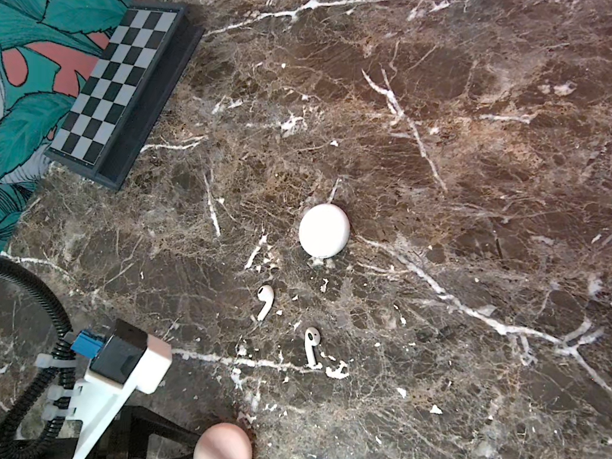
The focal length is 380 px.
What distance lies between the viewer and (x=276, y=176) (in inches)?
16.97

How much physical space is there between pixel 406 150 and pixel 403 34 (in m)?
0.136

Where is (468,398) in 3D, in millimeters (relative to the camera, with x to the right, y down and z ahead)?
(124, 121, 276)

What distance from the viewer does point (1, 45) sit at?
0.592 meters

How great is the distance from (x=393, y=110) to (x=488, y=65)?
0.094m

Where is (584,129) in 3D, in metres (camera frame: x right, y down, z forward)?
(0.231, -0.076, 0.320)

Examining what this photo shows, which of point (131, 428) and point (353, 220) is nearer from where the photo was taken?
point (131, 428)

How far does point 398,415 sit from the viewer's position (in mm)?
290

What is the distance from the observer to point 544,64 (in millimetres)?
356

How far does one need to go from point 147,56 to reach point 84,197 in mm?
199

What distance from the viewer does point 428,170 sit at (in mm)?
361

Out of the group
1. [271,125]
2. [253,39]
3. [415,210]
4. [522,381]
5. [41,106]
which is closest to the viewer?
[522,381]

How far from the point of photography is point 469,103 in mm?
371

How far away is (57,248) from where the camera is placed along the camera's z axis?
535mm

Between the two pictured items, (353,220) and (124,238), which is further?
(124,238)

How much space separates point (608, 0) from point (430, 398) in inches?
14.26

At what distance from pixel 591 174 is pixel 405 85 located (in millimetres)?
187

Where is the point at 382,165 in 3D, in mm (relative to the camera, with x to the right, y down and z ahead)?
(76, -56, 383)

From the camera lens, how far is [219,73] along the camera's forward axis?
0.534 meters

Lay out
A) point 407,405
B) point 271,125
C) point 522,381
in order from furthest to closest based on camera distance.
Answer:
1. point 271,125
2. point 407,405
3. point 522,381

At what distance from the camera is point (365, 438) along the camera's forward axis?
0.293 metres

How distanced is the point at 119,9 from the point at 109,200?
0.383 metres

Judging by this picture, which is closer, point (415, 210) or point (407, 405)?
point (407, 405)
